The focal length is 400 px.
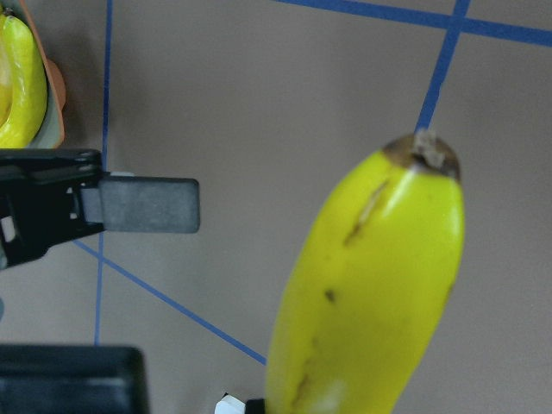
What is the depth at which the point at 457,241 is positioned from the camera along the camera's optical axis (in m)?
0.088

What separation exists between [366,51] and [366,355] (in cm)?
30.3

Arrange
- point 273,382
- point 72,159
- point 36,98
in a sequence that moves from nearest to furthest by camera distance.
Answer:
point 273,382
point 72,159
point 36,98

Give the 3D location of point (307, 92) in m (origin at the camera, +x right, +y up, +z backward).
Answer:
(0.030, 0.107, -0.378)

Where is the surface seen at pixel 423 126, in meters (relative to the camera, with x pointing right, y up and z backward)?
(0.122, 0.066, -0.331)

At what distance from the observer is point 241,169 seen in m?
0.441

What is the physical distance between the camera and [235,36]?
404mm

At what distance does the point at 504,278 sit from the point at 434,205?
0.949 ft

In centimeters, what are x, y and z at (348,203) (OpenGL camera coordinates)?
(1.7, 0.0, -9.4)

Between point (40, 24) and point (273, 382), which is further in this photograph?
point (40, 24)

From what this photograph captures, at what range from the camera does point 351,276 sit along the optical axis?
9.3cm

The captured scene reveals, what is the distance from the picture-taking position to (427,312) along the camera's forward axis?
0.091 meters

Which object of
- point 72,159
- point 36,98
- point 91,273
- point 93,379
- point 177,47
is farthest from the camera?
point 91,273

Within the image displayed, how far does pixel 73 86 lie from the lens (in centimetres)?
55.9

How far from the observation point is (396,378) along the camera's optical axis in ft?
0.323

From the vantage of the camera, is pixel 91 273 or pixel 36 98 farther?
pixel 91 273

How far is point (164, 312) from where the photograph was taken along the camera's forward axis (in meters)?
0.572

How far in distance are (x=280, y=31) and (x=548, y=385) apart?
0.388 metres

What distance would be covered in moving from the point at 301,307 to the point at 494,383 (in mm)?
334

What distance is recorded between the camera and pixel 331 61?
359 mm

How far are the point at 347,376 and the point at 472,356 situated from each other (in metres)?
0.313

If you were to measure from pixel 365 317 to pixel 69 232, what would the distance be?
11.6cm

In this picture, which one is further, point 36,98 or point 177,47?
point 36,98
